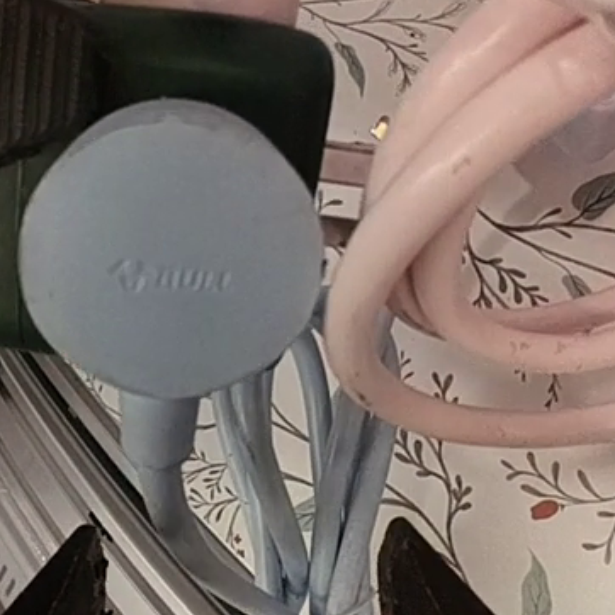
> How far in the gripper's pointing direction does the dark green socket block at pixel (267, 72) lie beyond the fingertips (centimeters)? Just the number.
1.7
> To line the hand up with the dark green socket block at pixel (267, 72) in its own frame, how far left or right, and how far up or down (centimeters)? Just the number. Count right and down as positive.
+0.4, -7.7
